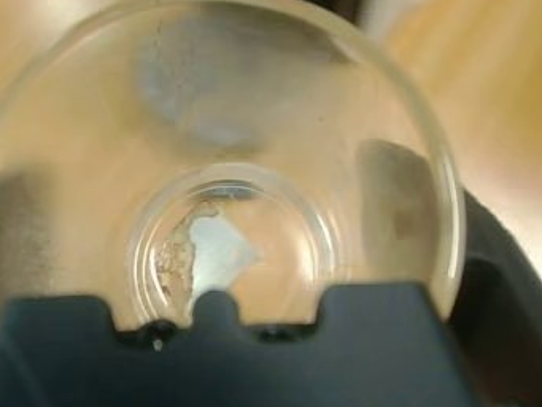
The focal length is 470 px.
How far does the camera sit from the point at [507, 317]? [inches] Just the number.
3

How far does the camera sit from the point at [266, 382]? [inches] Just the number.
2

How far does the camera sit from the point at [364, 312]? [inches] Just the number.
2

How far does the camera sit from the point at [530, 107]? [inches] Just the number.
10

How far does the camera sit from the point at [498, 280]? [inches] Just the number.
3

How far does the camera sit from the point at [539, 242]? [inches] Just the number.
9

